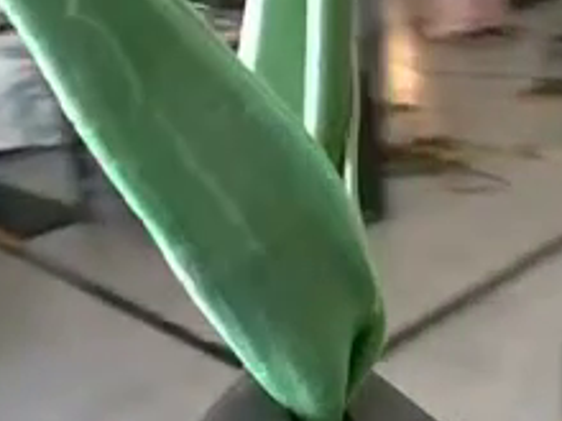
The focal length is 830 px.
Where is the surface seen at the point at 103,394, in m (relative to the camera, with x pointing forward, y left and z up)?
(2.483, 0.545, -0.564)

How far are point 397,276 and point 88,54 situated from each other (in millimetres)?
2981

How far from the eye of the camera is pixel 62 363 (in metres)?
2.719

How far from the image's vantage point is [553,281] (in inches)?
110.19

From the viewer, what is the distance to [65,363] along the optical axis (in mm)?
2716

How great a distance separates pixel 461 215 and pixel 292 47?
344.0 cm

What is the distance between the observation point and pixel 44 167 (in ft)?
16.592

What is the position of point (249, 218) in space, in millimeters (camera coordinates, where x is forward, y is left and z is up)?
(86, 3, -1)

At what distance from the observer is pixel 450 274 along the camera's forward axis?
9.758 ft

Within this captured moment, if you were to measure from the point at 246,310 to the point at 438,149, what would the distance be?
14.129ft

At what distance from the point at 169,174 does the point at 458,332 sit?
8.454 feet

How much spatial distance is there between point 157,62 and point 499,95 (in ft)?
17.206

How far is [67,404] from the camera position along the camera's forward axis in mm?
2458

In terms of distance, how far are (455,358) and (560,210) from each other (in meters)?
1.191

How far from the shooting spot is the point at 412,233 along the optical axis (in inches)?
132.42

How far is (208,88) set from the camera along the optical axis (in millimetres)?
83

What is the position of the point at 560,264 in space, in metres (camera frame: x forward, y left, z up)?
(2.915, -0.962, -0.189)

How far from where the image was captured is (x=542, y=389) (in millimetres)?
2217
